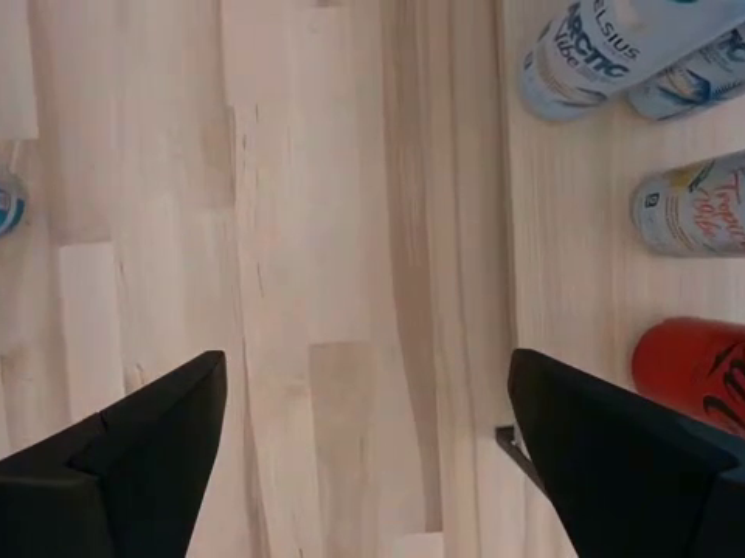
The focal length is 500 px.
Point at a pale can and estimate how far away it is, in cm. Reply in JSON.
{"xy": [739, 203], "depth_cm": 23.8}
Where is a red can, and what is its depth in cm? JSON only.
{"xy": [739, 374], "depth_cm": 24.4}
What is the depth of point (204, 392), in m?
0.088
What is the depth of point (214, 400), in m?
0.096
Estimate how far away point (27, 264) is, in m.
0.367
